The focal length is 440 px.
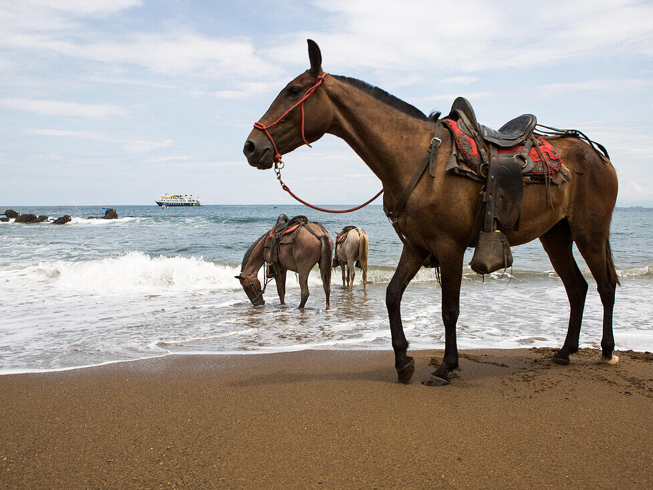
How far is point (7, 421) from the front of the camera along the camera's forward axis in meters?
3.05

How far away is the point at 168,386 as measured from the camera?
3780 millimetres

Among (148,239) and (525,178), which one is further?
(148,239)

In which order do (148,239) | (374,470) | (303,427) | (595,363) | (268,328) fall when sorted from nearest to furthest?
(374,470)
(303,427)
(595,363)
(268,328)
(148,239)

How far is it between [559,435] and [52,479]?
9.48 ft

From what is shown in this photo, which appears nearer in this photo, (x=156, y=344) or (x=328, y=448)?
(x=328, y=448)

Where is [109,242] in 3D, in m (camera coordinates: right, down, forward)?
(-13.27, -0.12, 26.93)

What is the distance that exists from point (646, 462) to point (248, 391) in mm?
2667

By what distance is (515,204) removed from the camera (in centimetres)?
364

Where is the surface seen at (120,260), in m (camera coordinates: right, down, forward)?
(-7.18, 0.54, 15.32)

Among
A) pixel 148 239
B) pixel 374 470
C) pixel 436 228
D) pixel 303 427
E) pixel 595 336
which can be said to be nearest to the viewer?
pixel 374 470

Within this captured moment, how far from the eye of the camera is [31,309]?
8.28 meters

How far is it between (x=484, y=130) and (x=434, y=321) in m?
4.01

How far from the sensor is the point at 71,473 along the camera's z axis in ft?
7.74

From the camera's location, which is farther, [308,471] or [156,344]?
[156,344]

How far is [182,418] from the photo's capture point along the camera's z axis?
10.0ft

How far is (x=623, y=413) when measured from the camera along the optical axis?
298cm

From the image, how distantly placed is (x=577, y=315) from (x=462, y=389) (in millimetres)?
1801

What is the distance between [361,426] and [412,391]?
0.77 meters

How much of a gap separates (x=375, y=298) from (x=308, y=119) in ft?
24.4

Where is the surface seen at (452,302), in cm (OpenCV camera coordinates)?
(103, 47, 356)

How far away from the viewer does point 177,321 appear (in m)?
7.48

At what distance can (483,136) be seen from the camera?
12.4 ft
